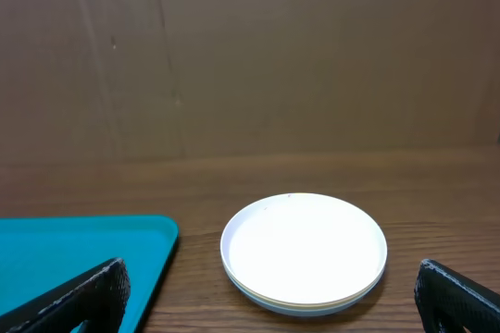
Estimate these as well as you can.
claw tip to the tray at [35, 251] distance	0.425 metres
the white plate at [303, 246] side relative to gripper (left/right)	right
the white plate at [303, 246] offset from the gripper tips along pointing direction	0.213 metres
